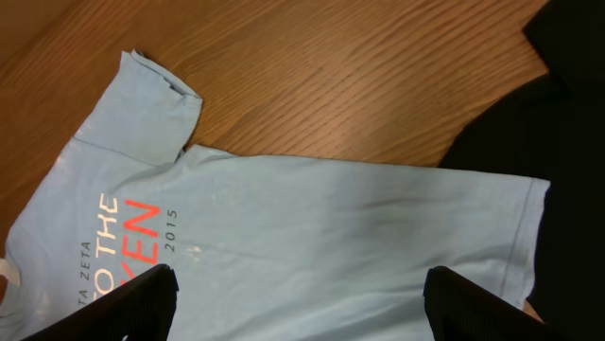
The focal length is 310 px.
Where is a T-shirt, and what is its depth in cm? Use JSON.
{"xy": [301, 241], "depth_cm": 38.6}
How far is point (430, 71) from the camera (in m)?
0.336
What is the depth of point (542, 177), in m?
0.320
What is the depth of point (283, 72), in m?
0.368
